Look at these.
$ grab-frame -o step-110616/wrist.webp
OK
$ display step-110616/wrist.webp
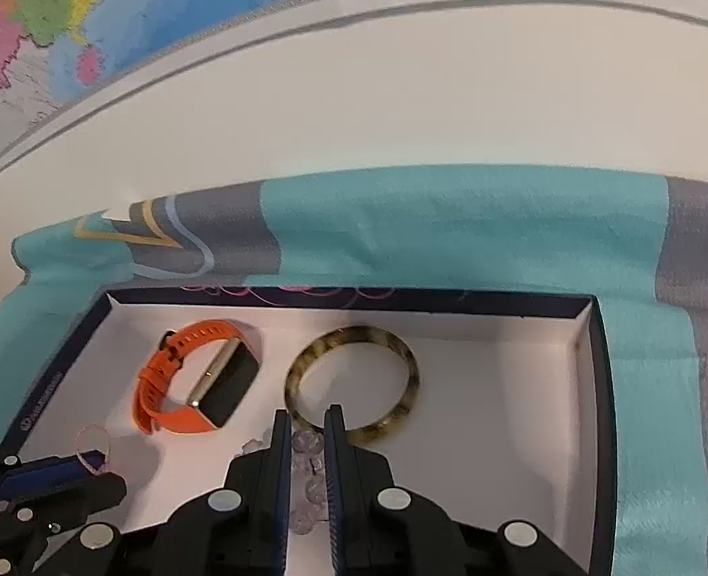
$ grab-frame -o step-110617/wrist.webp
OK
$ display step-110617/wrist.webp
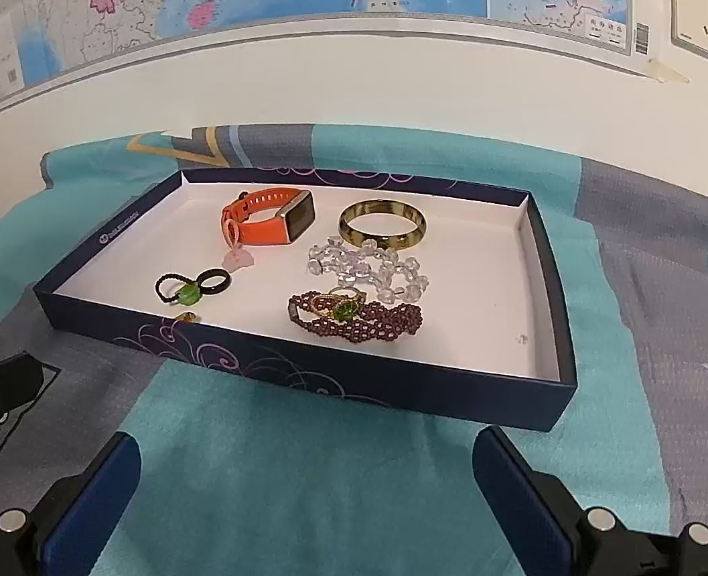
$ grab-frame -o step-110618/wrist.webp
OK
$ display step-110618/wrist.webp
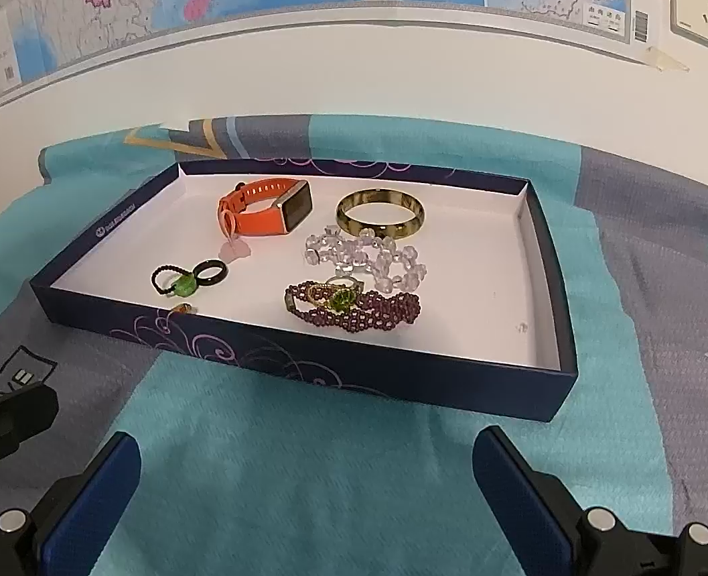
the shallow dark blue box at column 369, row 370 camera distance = 16.1cm
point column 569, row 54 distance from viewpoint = 28.0cm
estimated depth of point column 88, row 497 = 6.6cm
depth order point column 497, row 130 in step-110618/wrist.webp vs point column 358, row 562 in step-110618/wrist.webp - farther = point column 497, row 130 in step-110618/wrist.webp
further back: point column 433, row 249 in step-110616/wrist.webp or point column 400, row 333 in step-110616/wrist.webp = point column 433, row 249 in step-110616/wrist.webp
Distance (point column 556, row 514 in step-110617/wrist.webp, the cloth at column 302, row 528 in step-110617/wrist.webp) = 9.4cm
